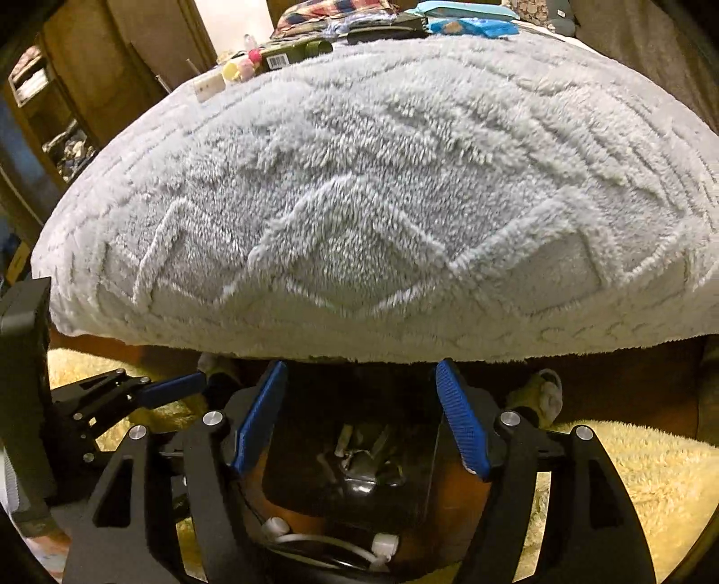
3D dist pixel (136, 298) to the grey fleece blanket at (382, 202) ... 21 centimetres.
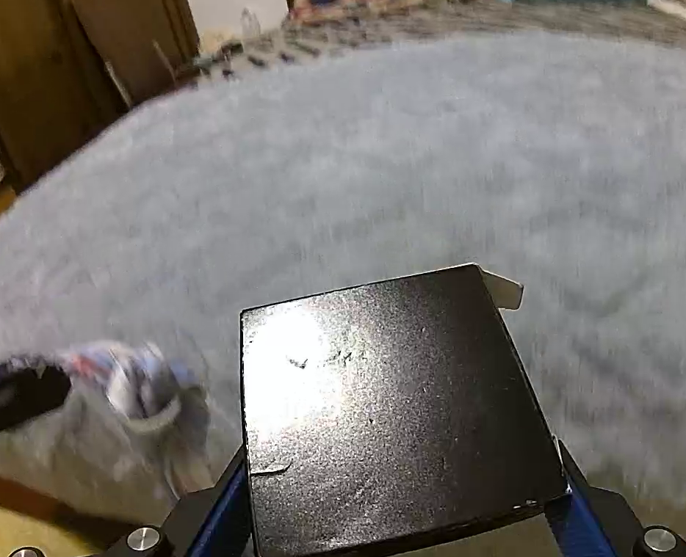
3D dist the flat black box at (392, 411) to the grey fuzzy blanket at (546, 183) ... 19 centimetres.
